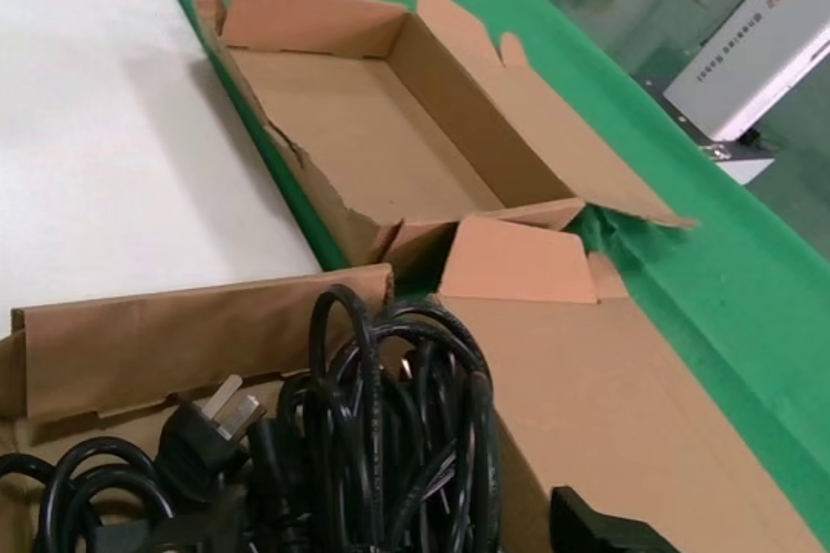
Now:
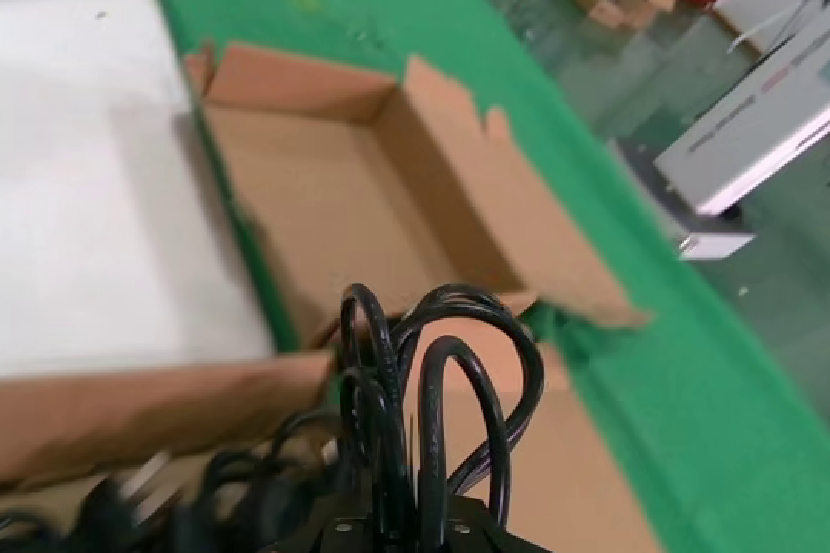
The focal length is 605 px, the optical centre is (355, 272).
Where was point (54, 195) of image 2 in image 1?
[83, 146]
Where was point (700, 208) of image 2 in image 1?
[715, 136]
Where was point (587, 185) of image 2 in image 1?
[611, 103]
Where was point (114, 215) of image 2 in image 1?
[145, 161]
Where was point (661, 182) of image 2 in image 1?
[674, 112]
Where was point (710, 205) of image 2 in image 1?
[726, 131]
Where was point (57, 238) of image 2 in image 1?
[92, 186]
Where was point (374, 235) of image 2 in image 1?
[408, 163]
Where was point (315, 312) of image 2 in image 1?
[369, 225]
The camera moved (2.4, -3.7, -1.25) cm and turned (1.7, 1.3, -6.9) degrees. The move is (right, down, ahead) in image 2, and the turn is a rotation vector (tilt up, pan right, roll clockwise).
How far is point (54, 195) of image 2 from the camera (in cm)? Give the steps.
Match in image 1: (83, 146)
Lens distortion: small
With the camera's turn undone = (83, 146) rotated by (-1.7, -1.3, 6.9) degrees = (84, 131)
Shift in y = 131 - 195 = -64 px
Pixels from centre = 131 - 272 = -141 px
Depth = (focal length × move down - pixels from centre × move ahead) / shift = (605 × (-3.7) - (-141) × (-1.25)) / (-64) = (-2238.5 - 176.25) / (-64) = -2414.75 / (-64) = 37.7 cm
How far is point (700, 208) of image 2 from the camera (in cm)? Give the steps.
Match in image 1: (715, 136)
Lens distortion: small
With the camera's turn undone = (715, 136) rotated by (-1.7, -1.3, 6.9) degrees = (707, 199)
Shift in y = 199 - 208 = -9 px, too small to triangulate
Depth ≈ 228.3 cm
